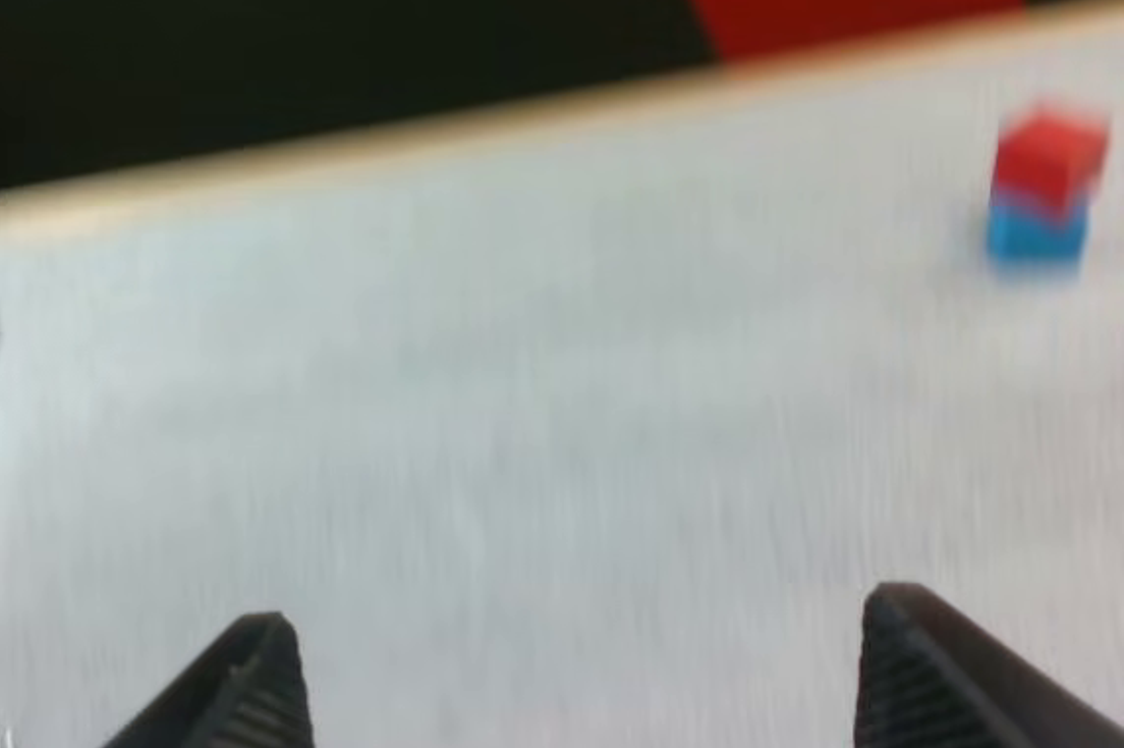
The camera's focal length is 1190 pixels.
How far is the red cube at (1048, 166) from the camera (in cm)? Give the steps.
Real size ≈ 4.8 cm
Opposite edges: (1038, 208), (1061, 113)
Size in pixels = √((1061 − 1038)² + (208 − 113)²) = 98 px
Distance from the camera = focal length × real size / size in pixels = 1190 × 4.8 / 98 = 58.3 cm
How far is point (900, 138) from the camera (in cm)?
79.5
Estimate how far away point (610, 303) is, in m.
0.67
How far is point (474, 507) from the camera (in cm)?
54.5
